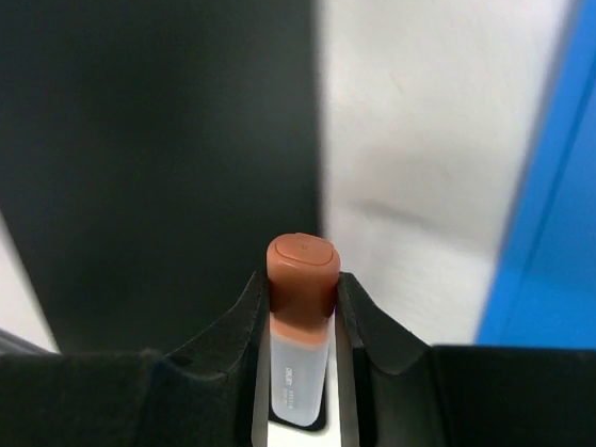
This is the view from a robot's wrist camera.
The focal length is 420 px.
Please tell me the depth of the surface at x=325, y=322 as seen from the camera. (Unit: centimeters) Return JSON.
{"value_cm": 13.9}
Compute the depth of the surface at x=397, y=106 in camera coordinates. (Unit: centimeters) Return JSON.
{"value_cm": 15.4}
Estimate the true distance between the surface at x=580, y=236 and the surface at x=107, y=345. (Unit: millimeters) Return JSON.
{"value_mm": 289}
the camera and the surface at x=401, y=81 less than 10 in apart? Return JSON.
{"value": true}
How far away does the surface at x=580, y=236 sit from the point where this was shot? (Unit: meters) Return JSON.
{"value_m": 0.150}
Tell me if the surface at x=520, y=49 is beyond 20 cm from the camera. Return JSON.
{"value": false}
